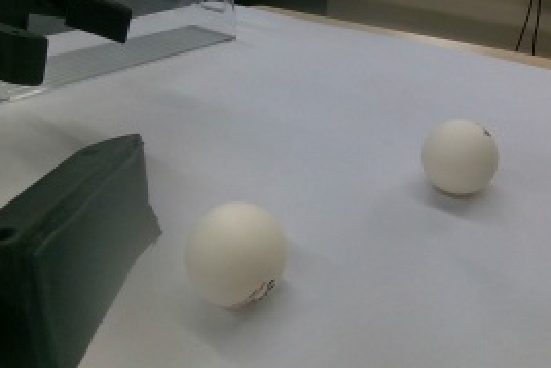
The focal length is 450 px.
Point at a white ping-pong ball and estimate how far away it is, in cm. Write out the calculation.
Position in the image: (235, 245)
Opposite edges: (199, 290), (272, 218)
Apparent size = √((272 − 199)² + (290 − 218)²) = 103 px
Physical size ≈ 3.6 cm
Distance = focal length × physical size / apparent size = 450 × 3.6 / 103 = 15.7 cm
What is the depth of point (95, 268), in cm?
6.9
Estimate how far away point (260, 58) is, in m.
0.46
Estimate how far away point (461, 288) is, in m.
0.18
